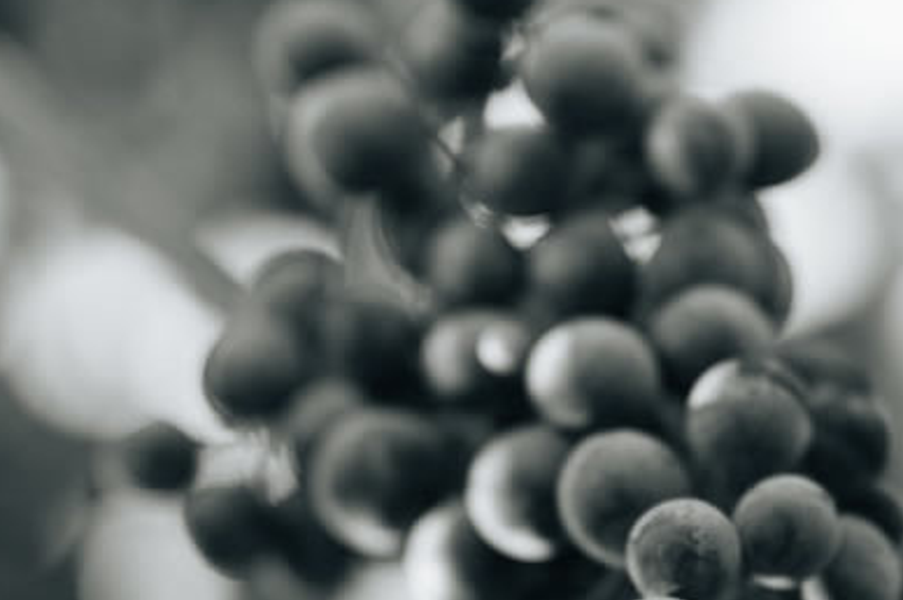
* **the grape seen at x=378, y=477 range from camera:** 36 cm
